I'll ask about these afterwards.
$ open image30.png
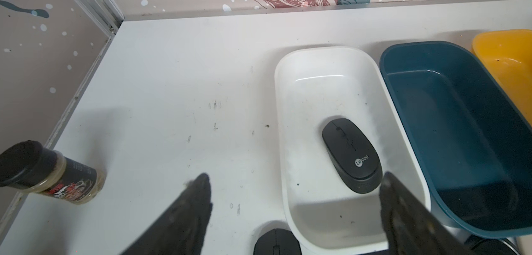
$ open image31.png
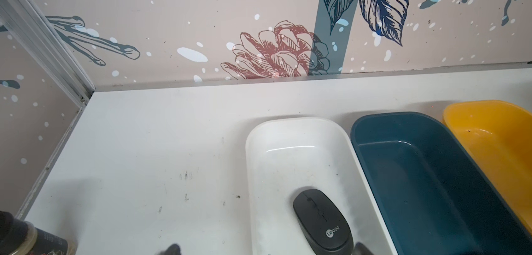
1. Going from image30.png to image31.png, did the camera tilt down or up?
up
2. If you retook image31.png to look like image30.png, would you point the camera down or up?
down
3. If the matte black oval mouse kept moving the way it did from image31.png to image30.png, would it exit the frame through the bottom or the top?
the top
